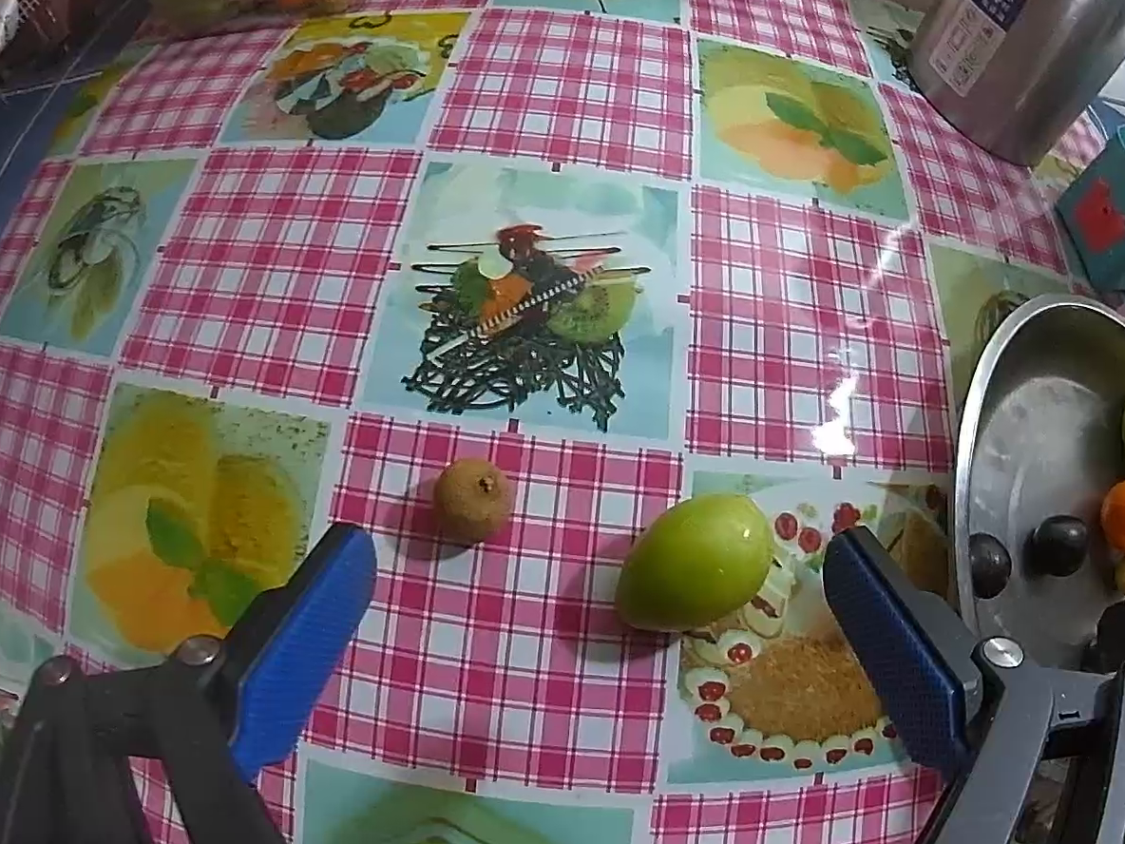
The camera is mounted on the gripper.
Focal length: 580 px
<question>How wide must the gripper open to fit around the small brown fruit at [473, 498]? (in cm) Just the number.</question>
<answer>2.5</answer>
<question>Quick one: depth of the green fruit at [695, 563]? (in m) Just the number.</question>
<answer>0.158</answer>
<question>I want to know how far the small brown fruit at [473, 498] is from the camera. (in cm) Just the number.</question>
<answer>17.1</answer>
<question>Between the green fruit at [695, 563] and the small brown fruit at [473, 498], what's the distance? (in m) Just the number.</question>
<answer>0.068</answer>
